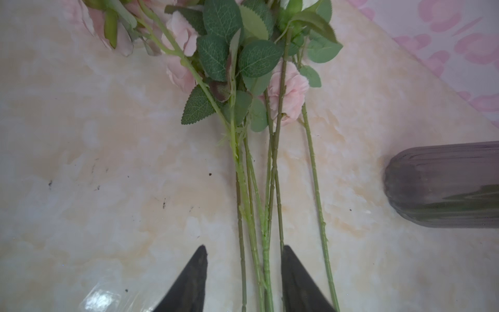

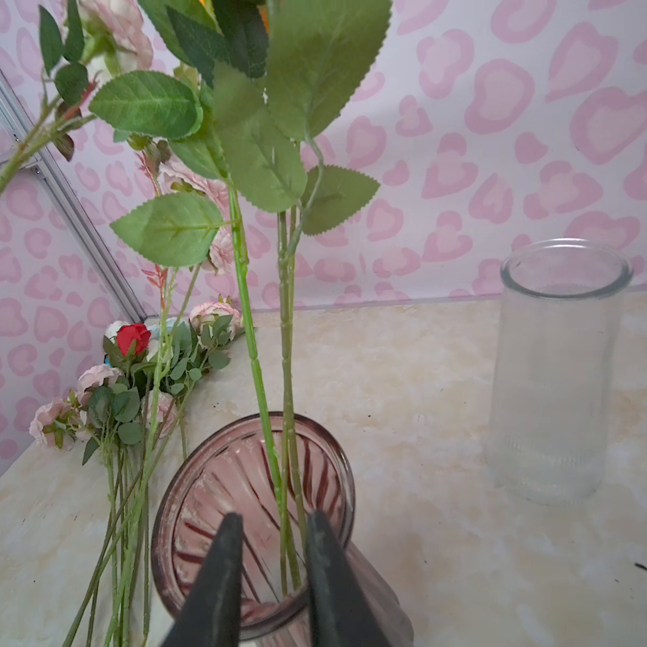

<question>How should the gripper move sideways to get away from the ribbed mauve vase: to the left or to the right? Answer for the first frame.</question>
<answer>Left</answer>
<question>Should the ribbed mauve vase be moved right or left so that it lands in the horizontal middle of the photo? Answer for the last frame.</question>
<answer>Right</answer>
